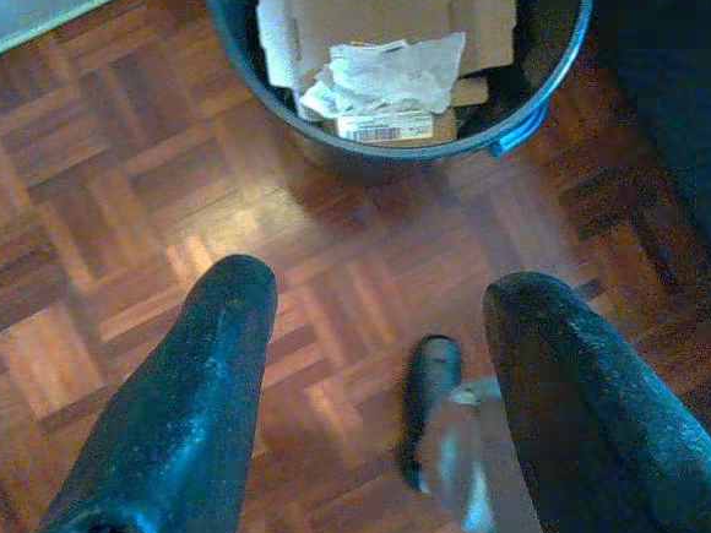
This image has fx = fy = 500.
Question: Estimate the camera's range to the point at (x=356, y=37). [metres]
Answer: about 0.510 m

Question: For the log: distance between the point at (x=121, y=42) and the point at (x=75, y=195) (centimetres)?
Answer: about 21.4 cm

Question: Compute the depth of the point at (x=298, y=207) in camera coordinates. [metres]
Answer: about 0.653 m

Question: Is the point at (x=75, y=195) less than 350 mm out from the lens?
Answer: no

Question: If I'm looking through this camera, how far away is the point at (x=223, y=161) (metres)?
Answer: about 0.652 m

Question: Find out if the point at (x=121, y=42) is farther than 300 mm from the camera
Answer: yes

